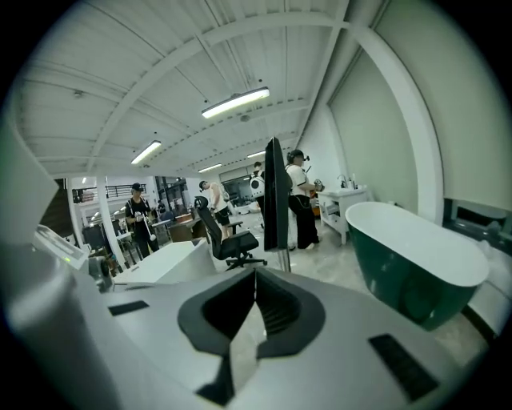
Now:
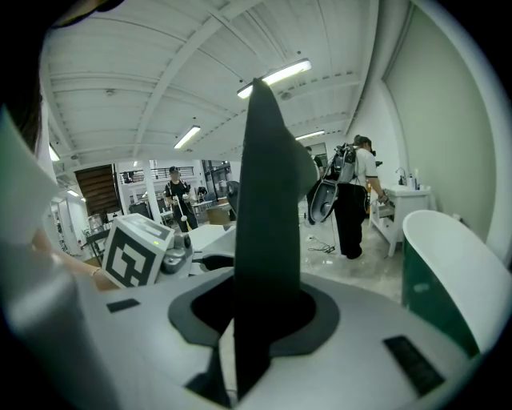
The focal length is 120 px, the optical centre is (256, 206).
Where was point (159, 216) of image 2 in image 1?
[115, 240]
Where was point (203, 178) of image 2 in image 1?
[157, 197]
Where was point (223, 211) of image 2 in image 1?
[187, 228]
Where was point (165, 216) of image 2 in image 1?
[121, 240]
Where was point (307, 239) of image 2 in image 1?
hidden
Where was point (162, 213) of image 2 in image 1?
[117, 236]
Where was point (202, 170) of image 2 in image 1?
[155, 188]
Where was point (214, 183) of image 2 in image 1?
[168, 202]
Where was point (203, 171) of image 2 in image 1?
[157, 189]
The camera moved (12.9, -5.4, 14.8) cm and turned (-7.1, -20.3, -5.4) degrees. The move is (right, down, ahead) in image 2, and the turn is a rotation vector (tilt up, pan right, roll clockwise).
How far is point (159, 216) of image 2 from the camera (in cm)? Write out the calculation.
Same point in image 1: (115, 240)
Lens distortion: too large to triangulate
Depth ≈ 317.6 cm
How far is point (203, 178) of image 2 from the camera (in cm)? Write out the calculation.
Same point in image 1: (157, 197)
Lens distortion: too large to triangulate
Depth ≈ 505.6 cm
